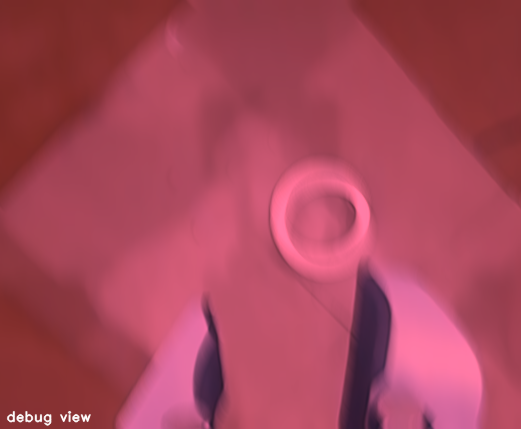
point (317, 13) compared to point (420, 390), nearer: Point (420, 390)
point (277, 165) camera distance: 10 inches
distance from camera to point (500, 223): 10 inches
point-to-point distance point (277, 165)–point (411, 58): 3 inches
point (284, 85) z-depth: 10 inches
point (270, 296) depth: 10 inches
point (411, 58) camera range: 9 inches
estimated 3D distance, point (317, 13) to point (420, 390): 8 inches
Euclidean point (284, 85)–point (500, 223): 5 inches
